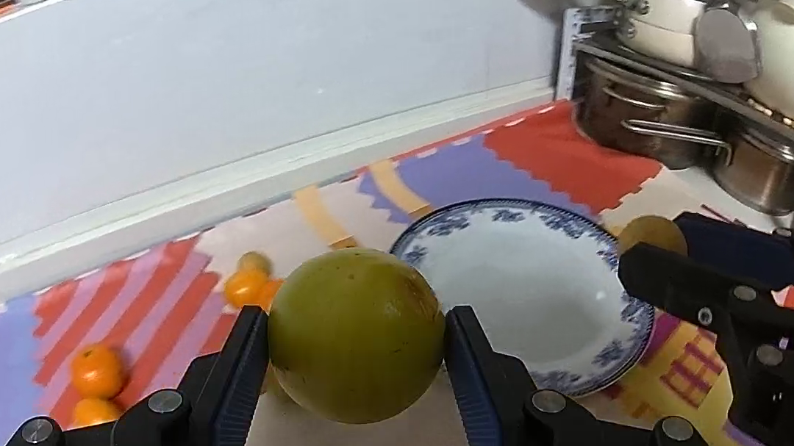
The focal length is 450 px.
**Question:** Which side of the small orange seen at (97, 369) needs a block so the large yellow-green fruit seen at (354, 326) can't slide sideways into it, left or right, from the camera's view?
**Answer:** right

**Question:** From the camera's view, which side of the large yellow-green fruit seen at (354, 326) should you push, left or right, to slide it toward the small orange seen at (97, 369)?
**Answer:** right

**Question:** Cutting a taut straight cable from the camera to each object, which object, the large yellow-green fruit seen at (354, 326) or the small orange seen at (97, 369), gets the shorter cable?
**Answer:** the large yellow-green fruit

